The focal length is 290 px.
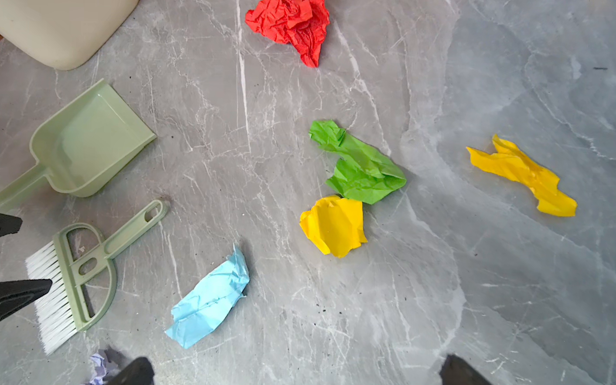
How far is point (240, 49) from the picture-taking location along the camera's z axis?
1.203 ft

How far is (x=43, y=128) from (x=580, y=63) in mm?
577

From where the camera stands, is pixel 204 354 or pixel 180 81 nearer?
pixel 204 354

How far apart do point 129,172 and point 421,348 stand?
0.338 m

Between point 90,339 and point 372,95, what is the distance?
0.360 m

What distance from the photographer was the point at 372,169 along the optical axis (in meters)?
0.259

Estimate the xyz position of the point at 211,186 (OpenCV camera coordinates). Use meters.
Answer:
(-0.102, -0.006, 0.306)

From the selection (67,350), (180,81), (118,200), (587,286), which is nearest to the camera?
(587,286)

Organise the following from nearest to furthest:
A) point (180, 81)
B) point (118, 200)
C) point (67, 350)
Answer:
point (67, 350), point (118, 200), point (180, 81)

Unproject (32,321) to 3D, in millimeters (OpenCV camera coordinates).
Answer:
(-281, 124, 285)

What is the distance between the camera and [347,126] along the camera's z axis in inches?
11.99

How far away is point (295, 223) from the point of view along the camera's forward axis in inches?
10.90

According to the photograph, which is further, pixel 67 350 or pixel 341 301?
pixel 67 350

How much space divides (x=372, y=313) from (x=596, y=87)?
275 mm

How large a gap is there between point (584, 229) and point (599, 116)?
10.0 centimetres

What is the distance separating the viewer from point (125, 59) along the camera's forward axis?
15.58 inches

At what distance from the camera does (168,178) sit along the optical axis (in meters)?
0.318

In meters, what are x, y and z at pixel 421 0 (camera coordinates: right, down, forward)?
(0.128, -0.203, 0.346)

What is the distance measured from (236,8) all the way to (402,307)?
39.1 centimetres

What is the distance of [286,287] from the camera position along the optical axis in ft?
0.844

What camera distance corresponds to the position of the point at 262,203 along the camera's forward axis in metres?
0.289

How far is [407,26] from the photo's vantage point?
33.6 cm

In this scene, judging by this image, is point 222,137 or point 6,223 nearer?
point 6,223
